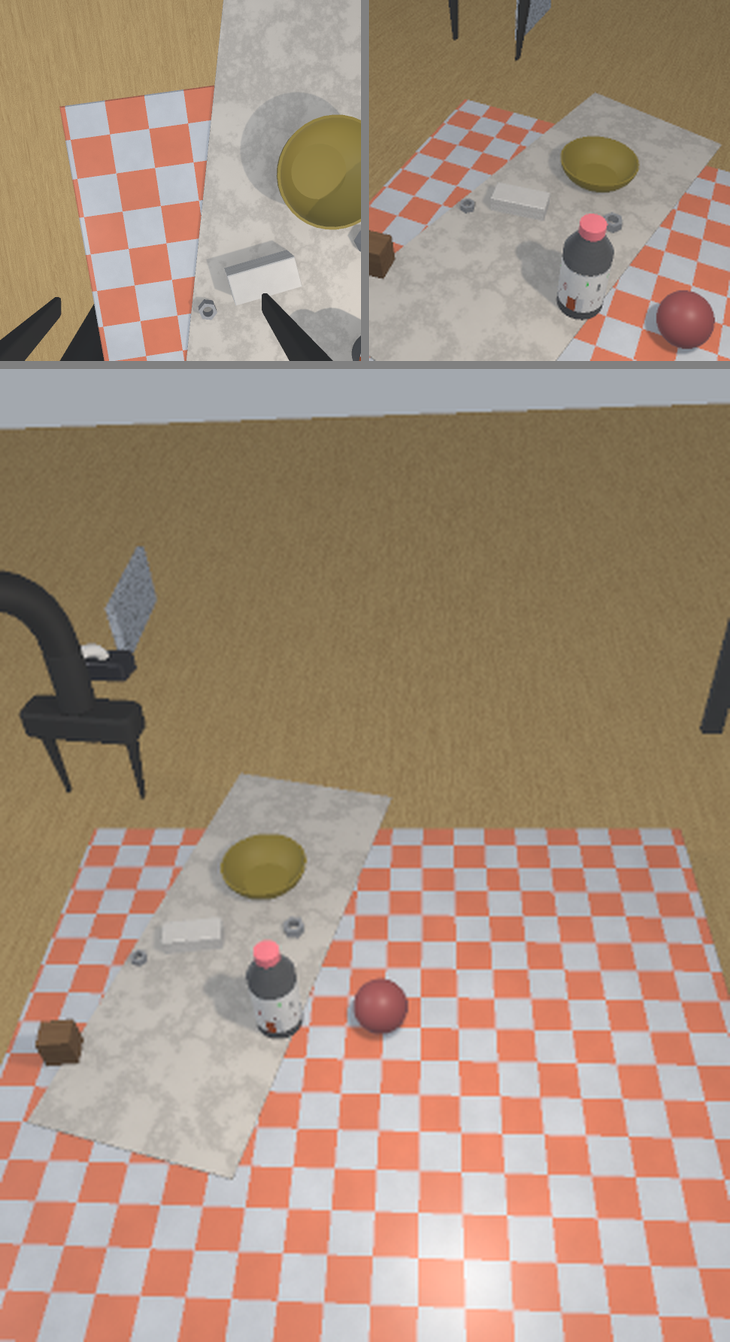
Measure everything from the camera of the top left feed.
the block located at <263, 277> depth estimate: 31.0 centimeters
the bowl located at <334, 171> to the point at <146, 103> straight line: 23.4 centimeters
camera depth of the nut located at <210, 314>: 33.3 centimeters
spatial distance the nut located at <210, 314> to the block located at <263, 277>: 8.1 centimeters
the point at <49, 67> camera distance: 111.9 centimeters
the point at <30, 42> vs the point at <146, 103> farther: the point at <30, 42>
straight-line distance the point at <30, 42> to the point at <338, 303>: 130.4 centimeters
depth to the bowl located at <334, 171>: 32.1 centimeters
